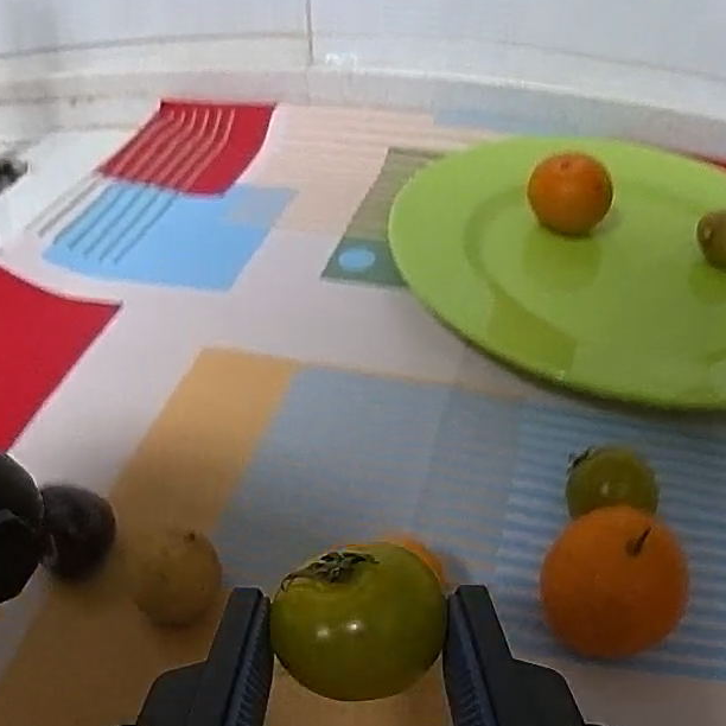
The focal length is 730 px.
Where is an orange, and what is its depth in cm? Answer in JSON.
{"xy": [612, 580], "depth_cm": 17.0}
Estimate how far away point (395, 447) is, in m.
0.25
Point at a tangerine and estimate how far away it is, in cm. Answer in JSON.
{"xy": [571, 191], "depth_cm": 31.5}
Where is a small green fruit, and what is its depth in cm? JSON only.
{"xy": [609, 481], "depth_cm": 20.6}
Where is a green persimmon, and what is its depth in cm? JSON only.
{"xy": [358, 622], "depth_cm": 10.7}
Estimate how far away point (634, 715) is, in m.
0.17
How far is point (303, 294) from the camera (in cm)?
31.4
